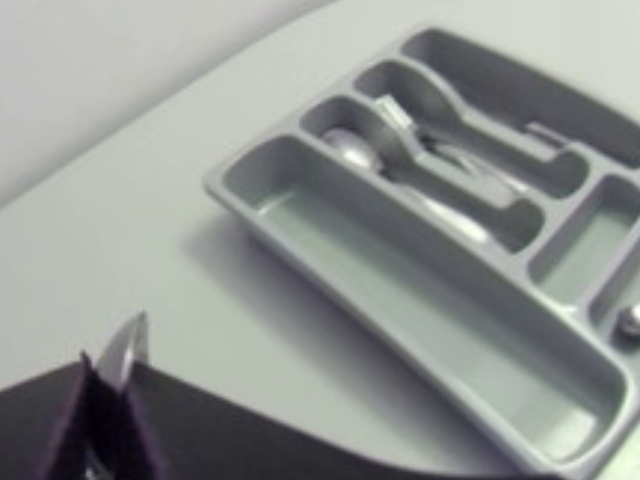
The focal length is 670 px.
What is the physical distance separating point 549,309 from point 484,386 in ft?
0.209

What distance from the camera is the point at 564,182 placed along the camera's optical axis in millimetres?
505

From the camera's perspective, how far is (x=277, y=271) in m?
0.523

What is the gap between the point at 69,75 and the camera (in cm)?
64.4

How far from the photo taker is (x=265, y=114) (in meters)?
0.667

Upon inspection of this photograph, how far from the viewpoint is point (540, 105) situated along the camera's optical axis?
56.4 centimetres

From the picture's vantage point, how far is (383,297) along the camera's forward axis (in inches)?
19.03

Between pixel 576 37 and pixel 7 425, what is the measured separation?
71.4 cm

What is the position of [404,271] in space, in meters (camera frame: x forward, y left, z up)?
(0.498, -0.063, -0.023)

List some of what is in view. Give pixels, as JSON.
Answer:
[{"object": "silver utensil", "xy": [128, 345]}]

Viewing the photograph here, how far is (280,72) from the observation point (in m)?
0.713

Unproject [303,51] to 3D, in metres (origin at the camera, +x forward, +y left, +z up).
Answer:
(0.734, 0.012, 0.208)

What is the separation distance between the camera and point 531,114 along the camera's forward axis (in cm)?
57.7

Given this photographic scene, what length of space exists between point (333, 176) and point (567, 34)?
34.5 centimetres

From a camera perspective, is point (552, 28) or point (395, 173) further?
point (552, 28)

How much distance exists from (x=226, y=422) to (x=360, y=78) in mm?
535

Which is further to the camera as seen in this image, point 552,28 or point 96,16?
point 552,28
